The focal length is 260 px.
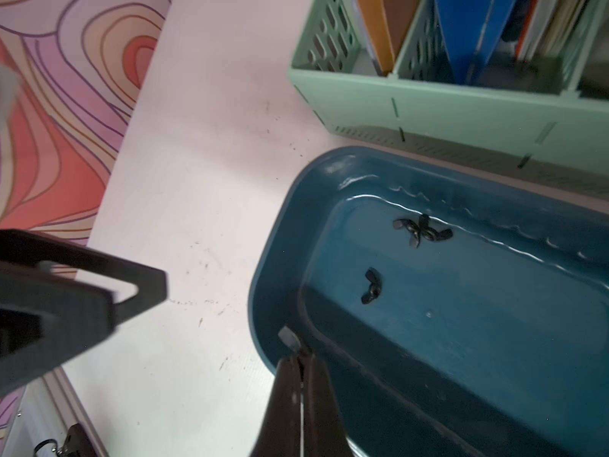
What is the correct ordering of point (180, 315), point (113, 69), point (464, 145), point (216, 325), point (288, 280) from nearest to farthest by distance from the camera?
point (464, 145), point (288, 280), point (216, 325), point (180, 315), point (113, 69)

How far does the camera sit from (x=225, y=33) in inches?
14.75

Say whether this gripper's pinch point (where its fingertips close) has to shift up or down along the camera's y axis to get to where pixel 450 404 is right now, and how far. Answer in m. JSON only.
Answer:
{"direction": "down", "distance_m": 0.069}

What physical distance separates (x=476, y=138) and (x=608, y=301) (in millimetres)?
123

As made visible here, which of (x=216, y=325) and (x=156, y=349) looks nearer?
(x=216, y=325)

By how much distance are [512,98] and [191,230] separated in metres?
0.341

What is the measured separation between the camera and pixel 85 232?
19.86 inches

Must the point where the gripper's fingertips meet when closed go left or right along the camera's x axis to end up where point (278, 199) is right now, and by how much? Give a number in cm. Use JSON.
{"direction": "left", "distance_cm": 3.1}

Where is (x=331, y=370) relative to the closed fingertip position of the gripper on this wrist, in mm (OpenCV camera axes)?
(21, 57, 112)

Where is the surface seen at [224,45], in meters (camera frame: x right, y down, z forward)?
(-0.116, -0.248, 0.372)

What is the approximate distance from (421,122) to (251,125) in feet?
0.702

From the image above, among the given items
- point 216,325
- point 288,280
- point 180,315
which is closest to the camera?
point 288,280

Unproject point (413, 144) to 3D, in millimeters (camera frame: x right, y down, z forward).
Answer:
(90, -65, 211)

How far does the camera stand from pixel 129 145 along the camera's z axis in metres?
0.451

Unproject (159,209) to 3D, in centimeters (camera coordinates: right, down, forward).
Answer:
(-21.6, -2.7, 38.3)

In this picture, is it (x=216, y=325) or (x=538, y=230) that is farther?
(x=216, y=325)

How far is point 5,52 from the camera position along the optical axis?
0.364 metres

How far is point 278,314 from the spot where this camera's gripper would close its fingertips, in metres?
0.132

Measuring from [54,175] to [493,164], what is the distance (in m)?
0.628

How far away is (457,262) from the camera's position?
0.643 feet

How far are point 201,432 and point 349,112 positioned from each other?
1.139ft

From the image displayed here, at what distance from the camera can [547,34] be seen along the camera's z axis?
159 millimetres

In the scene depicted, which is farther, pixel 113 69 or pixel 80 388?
pixel 113 69

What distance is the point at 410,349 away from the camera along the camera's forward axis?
7.95 inches

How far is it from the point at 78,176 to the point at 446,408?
2.055 feet

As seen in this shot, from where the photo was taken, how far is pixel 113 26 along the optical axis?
444mm

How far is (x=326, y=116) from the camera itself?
0.237 metres
